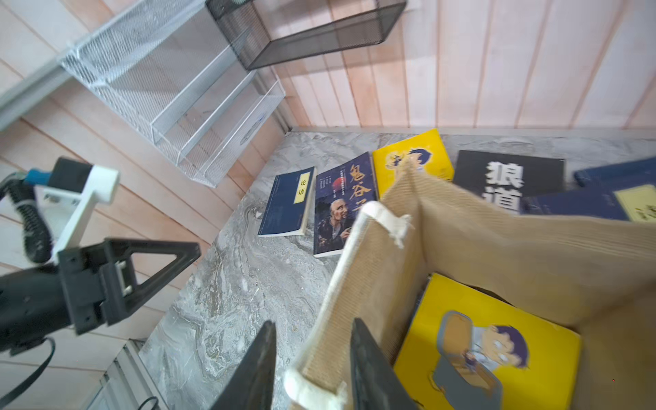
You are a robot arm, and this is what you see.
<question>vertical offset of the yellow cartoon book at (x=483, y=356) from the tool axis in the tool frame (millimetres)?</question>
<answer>180mm down</answer>
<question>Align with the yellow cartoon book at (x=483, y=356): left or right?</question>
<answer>Right</answer>
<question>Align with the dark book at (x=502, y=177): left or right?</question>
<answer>Right</answer>
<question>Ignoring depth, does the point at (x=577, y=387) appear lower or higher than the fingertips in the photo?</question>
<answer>Lower</answer>
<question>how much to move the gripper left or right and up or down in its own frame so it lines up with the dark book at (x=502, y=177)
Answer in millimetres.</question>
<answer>312mm right and 49mm down</answer>
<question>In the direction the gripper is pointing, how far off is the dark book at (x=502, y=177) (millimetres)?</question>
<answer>Approx. 303mm</answer>
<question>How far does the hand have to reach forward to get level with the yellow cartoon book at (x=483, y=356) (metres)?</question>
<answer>Approx. 0.103m</answer>
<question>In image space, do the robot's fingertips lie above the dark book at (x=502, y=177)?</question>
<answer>No</answer>
